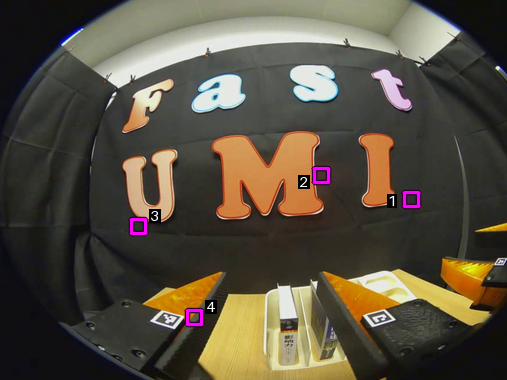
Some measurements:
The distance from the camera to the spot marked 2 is 24.1 inches.
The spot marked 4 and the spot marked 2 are 24.4 inches apart.
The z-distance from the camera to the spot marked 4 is 2.9 inches.
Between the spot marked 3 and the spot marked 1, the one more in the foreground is the spot marked 1.
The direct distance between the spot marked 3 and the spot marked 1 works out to 47.2 inches.
